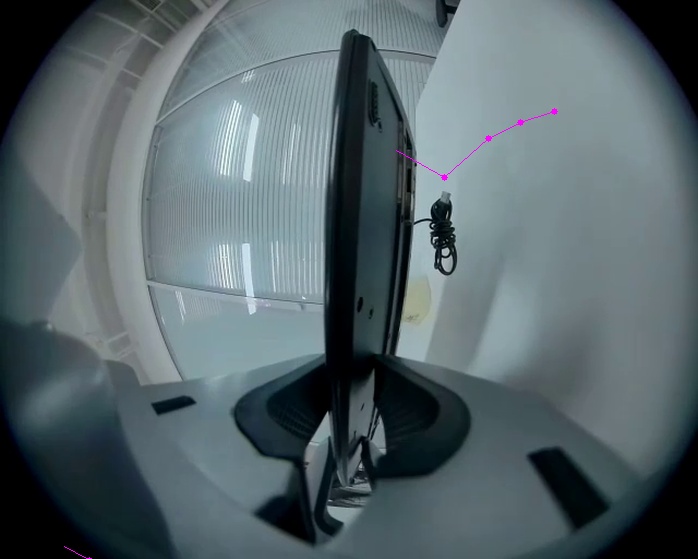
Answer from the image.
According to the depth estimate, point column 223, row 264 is 577 mm from the camera.
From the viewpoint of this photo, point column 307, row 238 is 543 mm away.
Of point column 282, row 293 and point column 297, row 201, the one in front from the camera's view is point column 297, row 201.
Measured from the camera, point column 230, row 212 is 524 mm away.
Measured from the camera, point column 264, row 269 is 576 mm away.
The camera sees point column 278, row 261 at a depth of 568 mm.
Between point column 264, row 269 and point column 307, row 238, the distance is 206 mm.
